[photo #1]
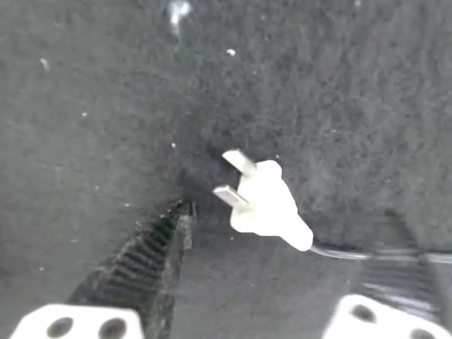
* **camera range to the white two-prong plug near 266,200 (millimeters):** 106
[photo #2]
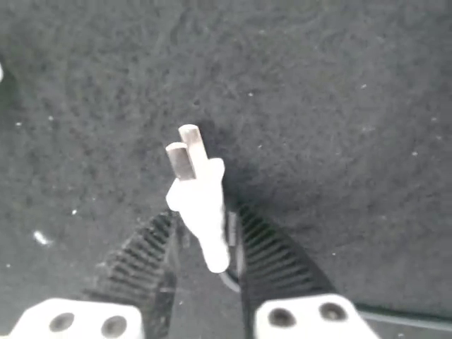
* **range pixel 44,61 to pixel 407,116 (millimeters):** 113
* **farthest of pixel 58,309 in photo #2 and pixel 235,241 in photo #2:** pixel 235,241 in photo #2
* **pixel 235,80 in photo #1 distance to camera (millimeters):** 95
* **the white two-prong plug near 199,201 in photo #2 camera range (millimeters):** 108
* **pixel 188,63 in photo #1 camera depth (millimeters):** 89
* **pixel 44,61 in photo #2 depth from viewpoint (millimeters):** 97
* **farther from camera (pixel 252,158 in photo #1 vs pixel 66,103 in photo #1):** pixel 252,158 in photo #1
